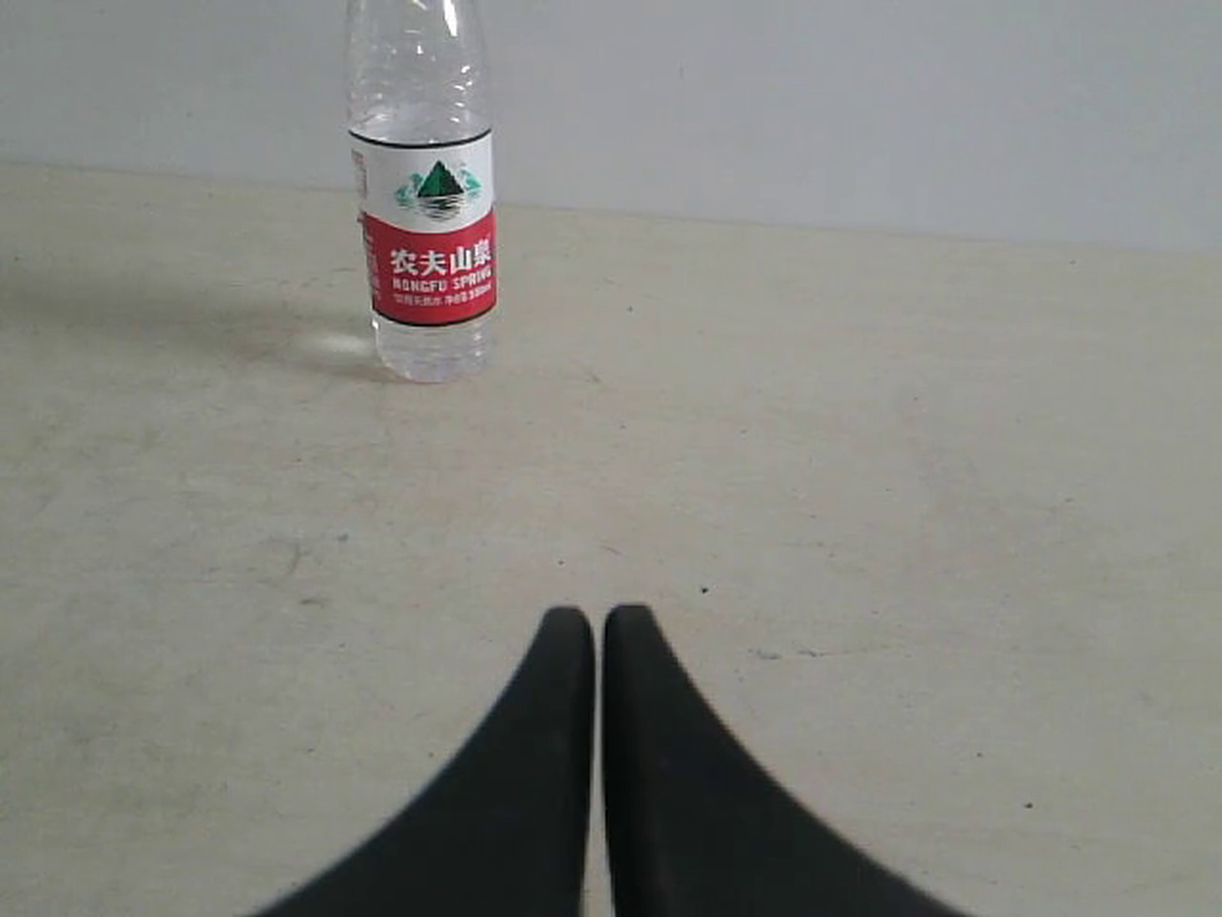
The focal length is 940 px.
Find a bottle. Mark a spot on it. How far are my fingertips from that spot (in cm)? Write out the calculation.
Where the fingertips would meet: at (603, 669), depth: about 12.0 cm
Bottle: at (417, 81), depth: about 40.2 cm
Forward = object depth - fingertip depth = 40.2 - 12.0 = 28.2 cm
Right of the fingertips: about -8.0 cm
Down from the fingertips: about -17.6 cm
Total distance = sqrt(forward^2 + right^2 + down^2) = sqrt(28.2^2 + (-8.0)^2 + (-17.6)^2) = 34.2 cm
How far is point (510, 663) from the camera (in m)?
0.336
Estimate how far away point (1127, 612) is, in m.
0.367
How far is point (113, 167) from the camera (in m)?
0.695
